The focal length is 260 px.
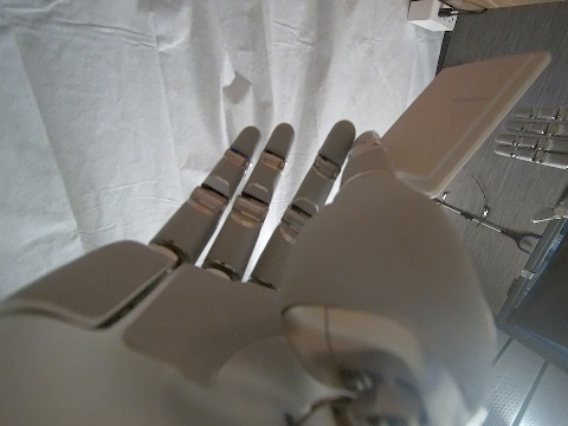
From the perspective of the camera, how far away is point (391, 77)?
0.801m

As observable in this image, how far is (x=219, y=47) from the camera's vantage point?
1.721ft

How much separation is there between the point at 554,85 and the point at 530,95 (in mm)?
103

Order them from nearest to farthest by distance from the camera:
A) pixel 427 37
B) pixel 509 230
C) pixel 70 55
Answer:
1. pixel 70 55
2. pixel 427 37
3. pixel 509 230

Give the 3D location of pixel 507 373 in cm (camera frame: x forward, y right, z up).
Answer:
(150.8, 137.0, -90.9)

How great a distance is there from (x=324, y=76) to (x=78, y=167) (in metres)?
0.548

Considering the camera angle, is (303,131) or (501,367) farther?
(501,367)

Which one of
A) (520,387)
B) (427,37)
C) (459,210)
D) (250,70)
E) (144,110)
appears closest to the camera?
(144,110)

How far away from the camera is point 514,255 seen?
5.419ft

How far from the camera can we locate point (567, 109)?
13.81 inches

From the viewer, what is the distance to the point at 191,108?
55.2cm

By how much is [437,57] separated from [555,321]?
68.41 inches

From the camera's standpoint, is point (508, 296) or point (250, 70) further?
point (508, 296)

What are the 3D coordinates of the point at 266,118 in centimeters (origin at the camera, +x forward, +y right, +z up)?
(62.8, -3.9, 20.5)

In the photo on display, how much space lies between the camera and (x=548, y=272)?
1.519 m

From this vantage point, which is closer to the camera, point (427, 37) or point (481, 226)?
point (427, 37)

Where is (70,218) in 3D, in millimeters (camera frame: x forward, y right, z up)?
(500, -386, -10)

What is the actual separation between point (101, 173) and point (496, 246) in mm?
2200

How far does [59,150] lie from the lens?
1.489ft

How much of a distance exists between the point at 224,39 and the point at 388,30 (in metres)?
0.487

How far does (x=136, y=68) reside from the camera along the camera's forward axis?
18.56 inches

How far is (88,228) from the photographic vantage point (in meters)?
0.519

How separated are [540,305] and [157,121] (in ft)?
7.444
